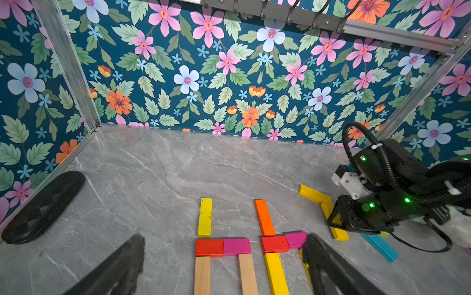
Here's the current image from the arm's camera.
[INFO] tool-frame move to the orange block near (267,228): right 10 cm; down 26 cm; forward 21 cm
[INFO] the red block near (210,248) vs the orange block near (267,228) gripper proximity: the red block
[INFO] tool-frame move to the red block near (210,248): left 4 cm; down 25 cm; forward 16 cm
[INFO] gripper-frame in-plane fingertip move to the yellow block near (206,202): left 5 cm; down 22 cm
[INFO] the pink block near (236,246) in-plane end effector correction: right 2 cm; down 26 cm
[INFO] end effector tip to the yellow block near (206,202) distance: 35 cm
